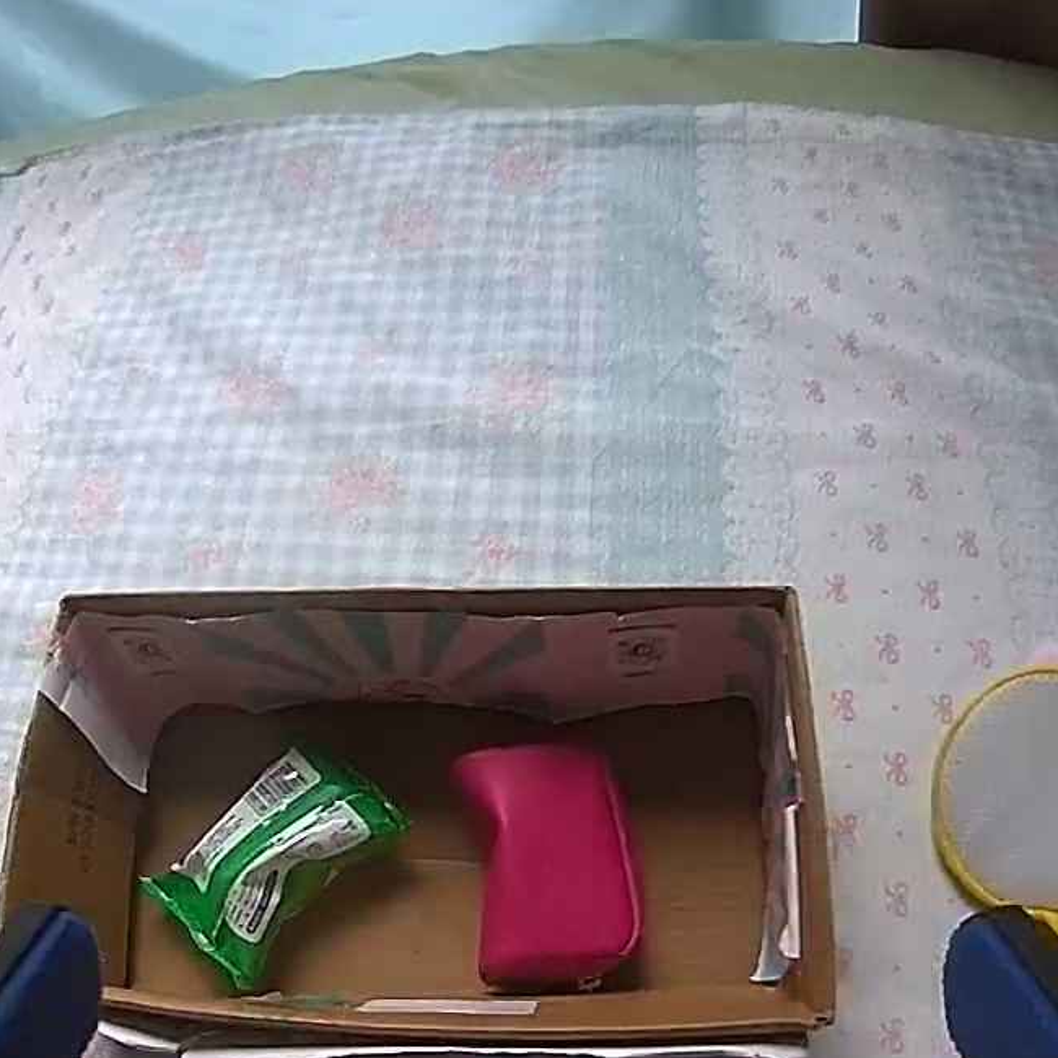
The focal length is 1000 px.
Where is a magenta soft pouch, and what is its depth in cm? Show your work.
Location: (546, 808)
Endpoints: (487, 874), (631, 854)
Span in pixels = sqrt((631 - 487)**2 + (874 - 854)**2) = 145 px
Real span ~ 5.9 cm
Distance = focal length * real span / span in pixels = 1000 * 5.9 / 145 = 40.7 cm
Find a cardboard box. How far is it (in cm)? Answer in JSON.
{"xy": [166, 697], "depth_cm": 47.7}
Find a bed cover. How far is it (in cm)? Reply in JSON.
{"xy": [998, 358], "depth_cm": 52.5}
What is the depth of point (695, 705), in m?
0.456
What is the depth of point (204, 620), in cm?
41.1
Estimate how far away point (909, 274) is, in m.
0.558
